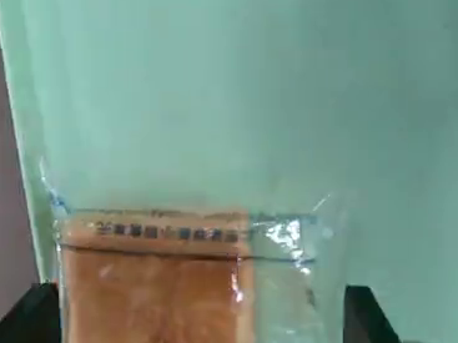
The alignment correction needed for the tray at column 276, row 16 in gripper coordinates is 1.1 in right and 3.8 in up.
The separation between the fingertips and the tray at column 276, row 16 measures 4.9 in.
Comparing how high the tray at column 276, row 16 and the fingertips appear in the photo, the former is higher.
